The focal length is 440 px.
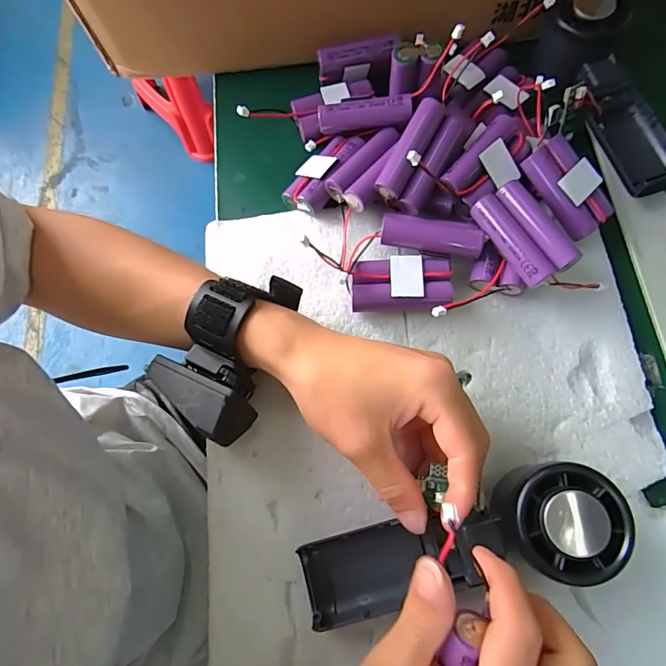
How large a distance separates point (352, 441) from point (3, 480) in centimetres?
18.8

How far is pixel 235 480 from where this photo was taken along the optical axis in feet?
0.877

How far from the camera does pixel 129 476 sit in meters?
0.379

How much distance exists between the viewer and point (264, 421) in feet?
0.914

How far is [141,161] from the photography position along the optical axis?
4.512 feet

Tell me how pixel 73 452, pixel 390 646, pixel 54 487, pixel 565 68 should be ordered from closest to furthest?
1. pixel 390 646
2. pixel 54 487
3. pixel 73 452
4. pixel 565 68

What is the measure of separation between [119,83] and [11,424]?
52.28 inches

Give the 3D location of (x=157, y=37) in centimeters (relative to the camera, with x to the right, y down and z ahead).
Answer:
(-13.4, -22.6, 34.9)

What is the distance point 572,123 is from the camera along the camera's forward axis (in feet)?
1.086

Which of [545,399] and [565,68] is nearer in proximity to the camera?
[545,399]

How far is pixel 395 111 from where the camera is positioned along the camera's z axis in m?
0.307

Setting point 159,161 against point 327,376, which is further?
point 159,161

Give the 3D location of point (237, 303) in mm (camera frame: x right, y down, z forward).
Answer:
(-52, -16, 243)

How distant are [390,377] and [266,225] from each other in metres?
0.176

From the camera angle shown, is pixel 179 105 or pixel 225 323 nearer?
pixel 225 323

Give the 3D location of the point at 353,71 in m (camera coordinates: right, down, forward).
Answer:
(0.017, -0.205, 0.352)

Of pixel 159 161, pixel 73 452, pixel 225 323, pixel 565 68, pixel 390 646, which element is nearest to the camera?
pixel 390 646

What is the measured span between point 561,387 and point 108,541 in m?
0.303

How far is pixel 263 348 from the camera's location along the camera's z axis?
0.236 m

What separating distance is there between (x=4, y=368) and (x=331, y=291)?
0.216 metres

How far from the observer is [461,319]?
295 millimetres

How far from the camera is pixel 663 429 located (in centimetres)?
26.8

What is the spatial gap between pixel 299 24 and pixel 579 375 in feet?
1.376
